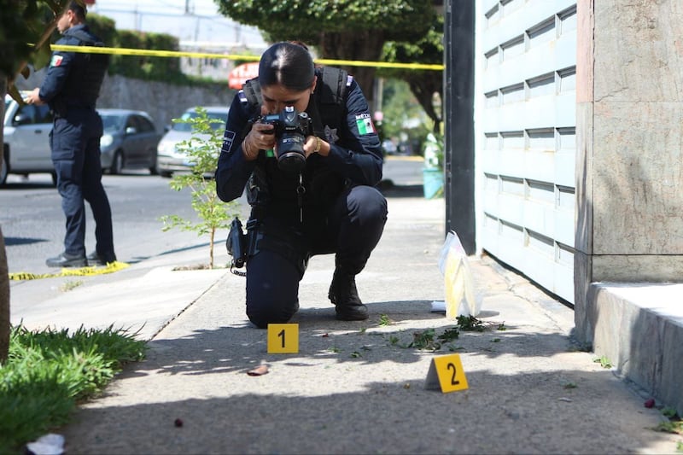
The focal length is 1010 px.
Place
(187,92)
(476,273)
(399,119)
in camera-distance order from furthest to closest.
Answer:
(399,119), (187,92), (476,273)

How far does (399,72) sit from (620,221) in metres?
24.0

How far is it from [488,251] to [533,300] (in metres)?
1.91

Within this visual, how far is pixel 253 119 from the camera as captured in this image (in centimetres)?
462

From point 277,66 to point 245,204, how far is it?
33.4 feet

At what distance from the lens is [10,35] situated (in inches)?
92.4

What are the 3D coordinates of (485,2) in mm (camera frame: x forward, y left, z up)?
(7449, -1057, 1650)

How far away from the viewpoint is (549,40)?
5.34m

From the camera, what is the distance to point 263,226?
4.78m

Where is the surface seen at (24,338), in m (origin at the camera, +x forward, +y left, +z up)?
(4.02, 1.26, -0.44)

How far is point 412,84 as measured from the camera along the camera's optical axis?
1268 inches

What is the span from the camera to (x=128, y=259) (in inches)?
356

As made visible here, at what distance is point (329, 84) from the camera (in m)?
4.70

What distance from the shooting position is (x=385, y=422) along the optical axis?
10.3ft

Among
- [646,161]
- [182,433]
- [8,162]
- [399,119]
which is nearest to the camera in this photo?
[182,433]

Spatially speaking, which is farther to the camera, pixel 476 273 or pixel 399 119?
pixel 399 119

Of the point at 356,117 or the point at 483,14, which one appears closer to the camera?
the point at 356,117

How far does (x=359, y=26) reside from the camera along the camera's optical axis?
17438 mm

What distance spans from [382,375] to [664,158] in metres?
1.44

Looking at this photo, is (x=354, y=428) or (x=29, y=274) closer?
(x=354, y=428)

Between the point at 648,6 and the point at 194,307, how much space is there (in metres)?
2.79

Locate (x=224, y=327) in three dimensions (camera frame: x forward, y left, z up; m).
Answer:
(4.78, 0.55, -0.47)

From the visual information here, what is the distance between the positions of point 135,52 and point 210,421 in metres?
7.92
